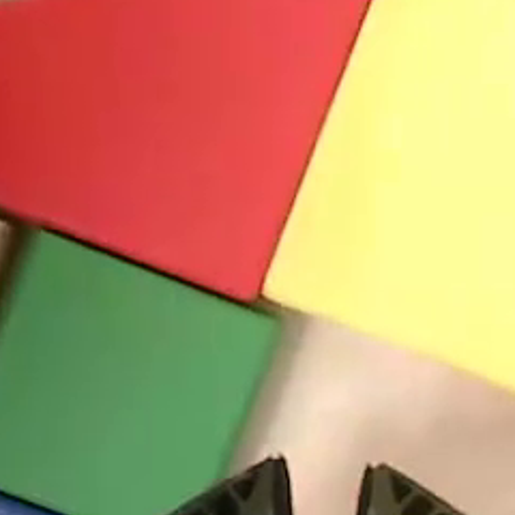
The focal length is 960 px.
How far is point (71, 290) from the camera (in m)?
0.13
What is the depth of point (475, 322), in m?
0.14
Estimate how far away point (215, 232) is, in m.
0.13
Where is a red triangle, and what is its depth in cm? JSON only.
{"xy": [131, 106], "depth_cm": 12.8}
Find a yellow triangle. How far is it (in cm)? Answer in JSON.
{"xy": [451, 232], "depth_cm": 13.3}
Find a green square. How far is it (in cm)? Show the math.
Location: (119, 383)
Edge pixels: (67, 513), (157, 274)
Size in the image = sqrt((157 - 67)**2 + (513 - 274)**2) = 255 px
Physical size ~ 3.5 cm
Distance = focal length * physical size / size in the image = 960 * 3.5 / 255 = 13.2 cm
